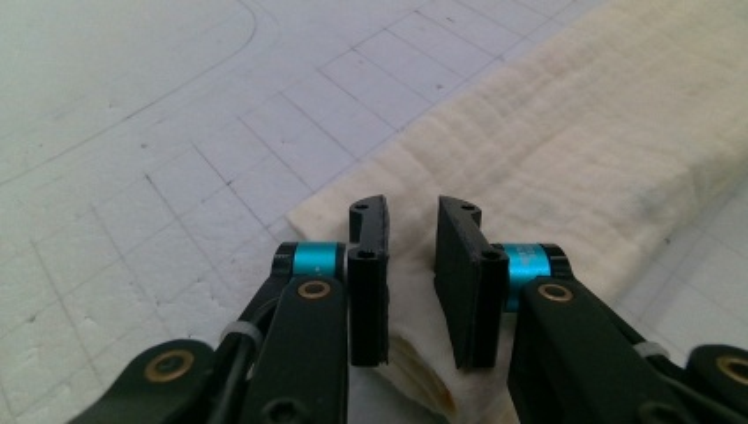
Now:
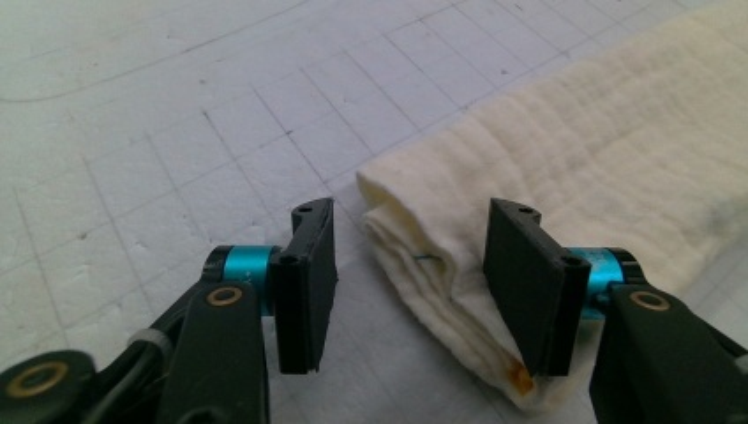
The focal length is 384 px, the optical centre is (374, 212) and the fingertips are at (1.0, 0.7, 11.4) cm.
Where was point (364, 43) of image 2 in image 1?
[298, 81]
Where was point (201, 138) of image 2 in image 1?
[145, 202]
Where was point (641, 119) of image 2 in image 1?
[563, 121]
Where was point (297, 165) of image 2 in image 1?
[238, 214]
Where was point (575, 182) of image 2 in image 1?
[503, 193]
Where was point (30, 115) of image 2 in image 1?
out of view
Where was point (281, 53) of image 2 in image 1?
[218, 105]
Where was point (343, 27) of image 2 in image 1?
[277, 68]
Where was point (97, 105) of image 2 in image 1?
[44, 185]
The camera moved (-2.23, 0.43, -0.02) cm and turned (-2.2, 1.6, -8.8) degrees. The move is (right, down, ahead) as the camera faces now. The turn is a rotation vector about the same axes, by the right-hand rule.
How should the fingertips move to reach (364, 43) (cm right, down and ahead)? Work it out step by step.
Same point in image 1: (298, 81)
Lens distortion: small
Corrected for the turn = (298, 81) rotated by (2.2, -1.6, 8.8) degrees = (308, 52)
Disparity in x = 308 - 364 = -56 px
Pixels from centre = 308 - 374 = -66 px
Depth = (focal length * move right - pixels from centre * move ahead) / disparity = (384 * (-2.23) - (-66) * (-0.02)) / (-56) = (-856.32 - 1.32) / (-56) = -857.64 / (-56) = 15.3 cm
Right of the camera = (x - centre x) * depth / focal length = (364 - 374) * 15.3 / 384 = -0.4 cm
Down from the camera = (y - centre y) * depth / focal length = (43 - 212) * 15.3 / 384 = -6.7 cm
From the fingertips = (right, down, depth) - fingertips = (-0.4, -6.7, 15.3) - (1.0, 0.7, 11.4) = (-1.4, -7.4, 3.9) cm
Is that point where the fingertips would close? no
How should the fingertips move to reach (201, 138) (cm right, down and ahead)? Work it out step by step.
Same point in image 1: (145, 202)
Lens distortion: small
Corrected for the turn = (145, 202) rotated by (2.2, -1.6, 8.8) degrees = (135, 150)
Disparity in x = 135 - 201 = -66 px
Pixels from centre = 135 - 374 = -239 px
Depth = (focal length * move right - pixels from centre * move ahead) / disparity = (384 * (-2.23) - (-239) * (-0.02)) / (-66) = (-856.32 - 4.78) / (-66) = -861.1 / (-66) = 13.0 cm
Right of the camera = (x - centre x) * depth / focal length = (201 - 374) * 13.0 / 384 = -5.9 cm
Down from the camera = (y - centre y) * depth / focal length = (138 - 212) * 13.0 / 384 = -2.5 cm
From the fingertips = (right, down, depth) - fingertips = (-5.9, -2.5, 13.0) - (1.0, 0.7, 11.4) = (-6.9, -3.2, 1.6) cm
Is that point where the fingertips would close? no
